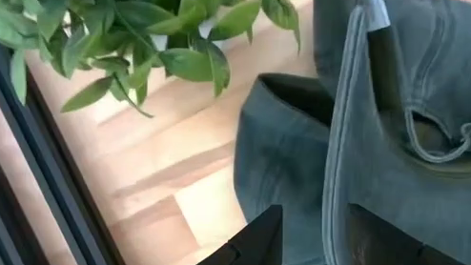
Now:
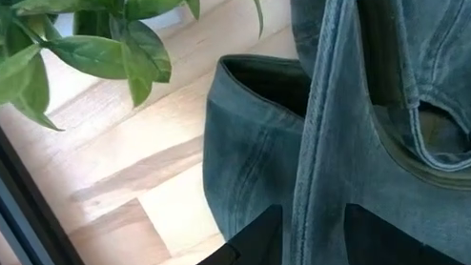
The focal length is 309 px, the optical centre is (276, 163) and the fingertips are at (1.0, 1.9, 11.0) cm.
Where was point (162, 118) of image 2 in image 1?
[199, 127]
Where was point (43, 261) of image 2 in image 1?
[90, 250]
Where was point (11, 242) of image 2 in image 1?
[61, 231]
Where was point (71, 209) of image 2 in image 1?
[113, 204]
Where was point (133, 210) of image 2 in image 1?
[168, 206]
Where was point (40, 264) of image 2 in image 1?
[88, 252]
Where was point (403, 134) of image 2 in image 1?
[401, 134]
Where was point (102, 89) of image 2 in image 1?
[150, 102]
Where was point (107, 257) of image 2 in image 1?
[141, 249]
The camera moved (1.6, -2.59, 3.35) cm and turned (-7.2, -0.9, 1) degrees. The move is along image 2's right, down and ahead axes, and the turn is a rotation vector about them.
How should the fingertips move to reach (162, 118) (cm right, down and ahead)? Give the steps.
Same point in image 1: (199, 127)
Lens distortion: small
With the camera's turn undone = (199, 127) rotated by (7.2, 0.9, -1) degrees = (201, 88)
Shift in x = 201 - 162 = 39 px
Pixels from centre = 201 - 276 = -75 px
Depth = (focal length · move right - pixels from centre · move ahead) / shift = (309 · 1.6 - (-75) · 3.35) / 39 = (494.4 - (-251.25)) / 39 = 745.65 / 39 = 19.1 cm
Right of the camera = (x - centre x) · depth / focal length = (162 - 276) · 19.1 / 309 = -7.0 cm
Down from the camera = (y - centre y) · depth / focal length = (118 - 163) · 19.1 / 309 = -2.8 cm
Offset = (right, down, depth) - fingertips = (-7.0, -2.8, 19.1) - (1.0, 1.9, 11.0) = (-8.0, -4.7, 8.1) cm
Would closing now pinch that exact spot? no
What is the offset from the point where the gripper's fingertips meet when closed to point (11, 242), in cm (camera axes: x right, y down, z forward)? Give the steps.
Same point in image 1: (61, 231)
Lens distortion: small
With the camera's turn undone = (61, 231) rotated by (7.2, 0.9, -1) degrees = (73, 194)
Shift in x = 73 - 11 = 62 px
Pixels from centre = 73 - 276 = -203 px
Depth = (focal length · move right - pixels from centre · move ahead) / shift = (309 · 1.6 - (-203) · 3.35) / 62 = (494.4 - (-680.05)) / 62 = 1174.45 / 62 = 18.9 cm
Right of the camera ≈ -16.4 cm
Down from the camera ≈ 4.9 cm
Offset = (right, down, depth) - fingertips = (-16.4, 4.9, 18.9) - (1.0, 1.9, 11.0) = (-17.4, 3.0, 7.9) cm
Would closing now pinch that exact spot? no
